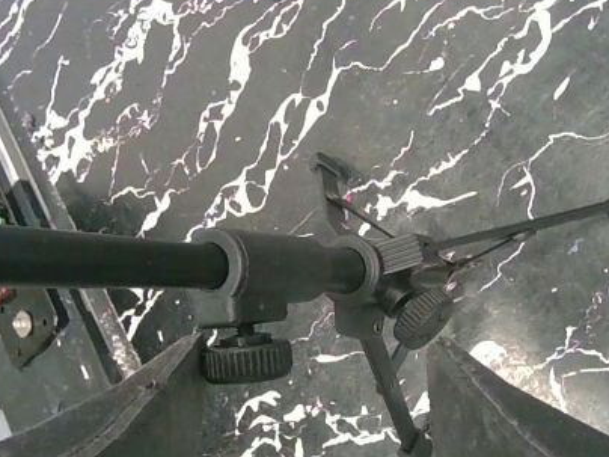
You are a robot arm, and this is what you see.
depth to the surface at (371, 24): 307 millimetres
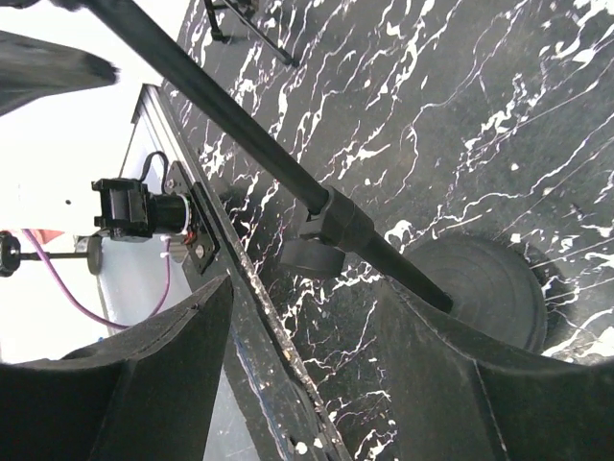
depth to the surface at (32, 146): 719 millimetres
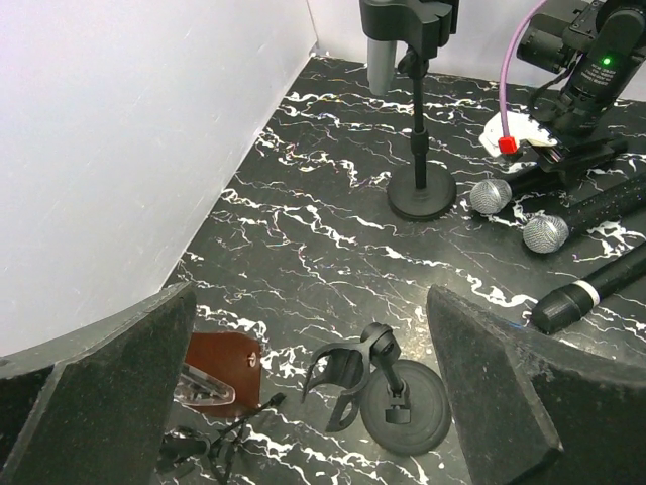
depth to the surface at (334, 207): 674 millimetres
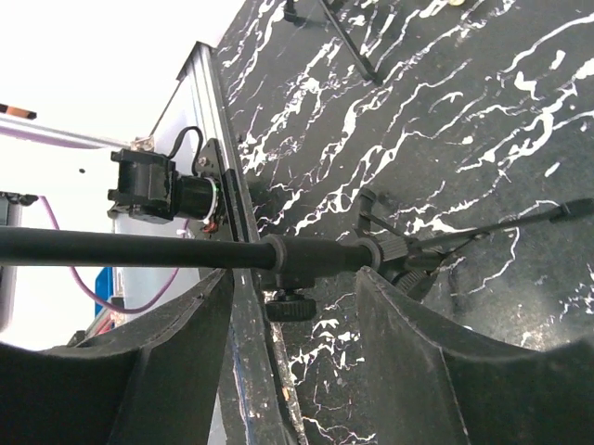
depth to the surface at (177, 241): 121 millimetres
